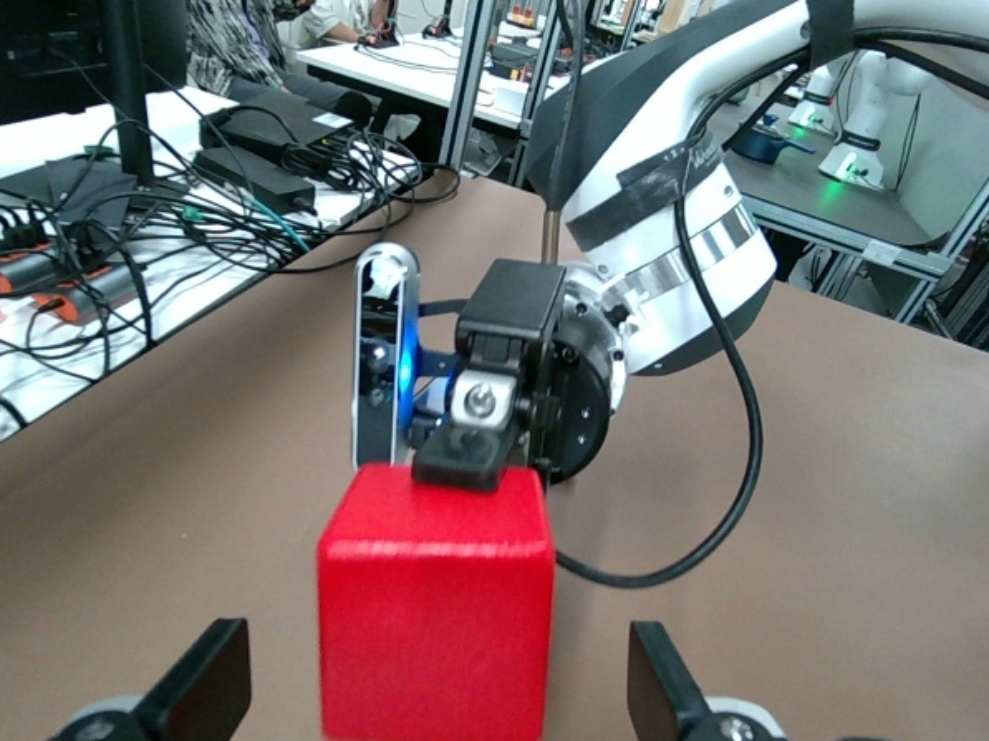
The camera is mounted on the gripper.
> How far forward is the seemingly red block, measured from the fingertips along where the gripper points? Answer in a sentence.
In the pointing direction, the distance still to close between the jaws and the seemingly red block is 1.5 centimetres.
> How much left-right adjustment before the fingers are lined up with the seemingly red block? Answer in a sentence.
The lateral shift required before the jaws line up with the seemingly red block is 0.3 centimetres left.
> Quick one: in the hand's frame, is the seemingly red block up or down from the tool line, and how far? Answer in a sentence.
In the tool frame, the up-or-down offset from the tool line to the seemingly red block is 1.0 centimetres up.
